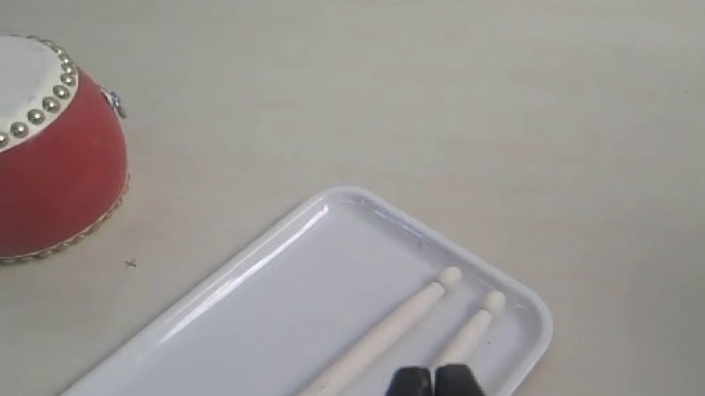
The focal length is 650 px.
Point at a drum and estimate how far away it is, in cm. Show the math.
Pixel: (62, 147)
Endpoints: (63, 50), (63, 248)
Span in pixels = 248 - 50 = 198 px
Physical span: about 12.8 cm
Depth = focal length * physical span / span in pixels = 650 * 12.8 / 198 = 42.0 cm
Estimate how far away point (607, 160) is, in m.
0.474
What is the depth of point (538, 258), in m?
0.420
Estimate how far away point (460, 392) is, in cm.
10.3
